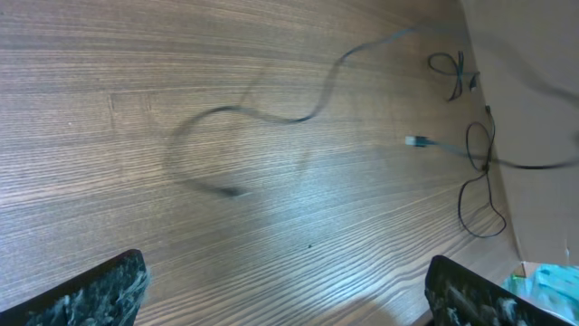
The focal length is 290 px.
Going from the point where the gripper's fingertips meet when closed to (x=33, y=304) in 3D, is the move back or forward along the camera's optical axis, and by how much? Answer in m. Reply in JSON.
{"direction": "back", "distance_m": 0.036}

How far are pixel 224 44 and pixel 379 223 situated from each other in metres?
0.377

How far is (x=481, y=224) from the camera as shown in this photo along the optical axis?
731 millimetres

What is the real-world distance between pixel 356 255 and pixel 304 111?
242mm

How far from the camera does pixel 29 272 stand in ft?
0.815

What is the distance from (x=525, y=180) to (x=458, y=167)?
27.0 cm

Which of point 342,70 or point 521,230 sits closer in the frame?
point 342,70

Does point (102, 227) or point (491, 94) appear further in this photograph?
point (491, 94)

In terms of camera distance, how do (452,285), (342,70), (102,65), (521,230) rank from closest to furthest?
1. (452,285)
2. (102,65)
3. (342,70)
4. (521,230)

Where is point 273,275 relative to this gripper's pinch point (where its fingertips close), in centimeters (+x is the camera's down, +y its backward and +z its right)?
(11.1, -28.5, -2.0)

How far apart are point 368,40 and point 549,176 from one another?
2.049ft

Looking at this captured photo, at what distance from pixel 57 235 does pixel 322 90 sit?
38.6 cm

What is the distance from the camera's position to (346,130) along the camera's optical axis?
49.5cm

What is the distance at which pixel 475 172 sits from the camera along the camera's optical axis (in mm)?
749

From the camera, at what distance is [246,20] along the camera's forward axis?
0.413 metres

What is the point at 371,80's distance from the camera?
55.4 cm

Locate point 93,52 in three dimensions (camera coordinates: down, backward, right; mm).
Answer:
(-114, -299, -202)

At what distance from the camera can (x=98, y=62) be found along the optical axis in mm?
300

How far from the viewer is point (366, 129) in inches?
20.73

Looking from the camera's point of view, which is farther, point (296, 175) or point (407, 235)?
point (407, 235)

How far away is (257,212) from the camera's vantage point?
1.244 ft

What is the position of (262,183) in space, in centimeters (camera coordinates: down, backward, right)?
(2.6, -39.1, -3.6)

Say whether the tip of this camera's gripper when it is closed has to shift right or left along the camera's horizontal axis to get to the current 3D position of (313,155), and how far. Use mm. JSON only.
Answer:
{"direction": "right", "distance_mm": 37}

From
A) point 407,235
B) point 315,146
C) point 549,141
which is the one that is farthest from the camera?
point 549,141

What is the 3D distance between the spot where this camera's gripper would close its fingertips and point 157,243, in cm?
25.9

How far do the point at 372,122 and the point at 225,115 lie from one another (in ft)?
0.935

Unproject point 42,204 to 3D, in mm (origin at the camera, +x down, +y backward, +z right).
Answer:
(36, -259, -222)
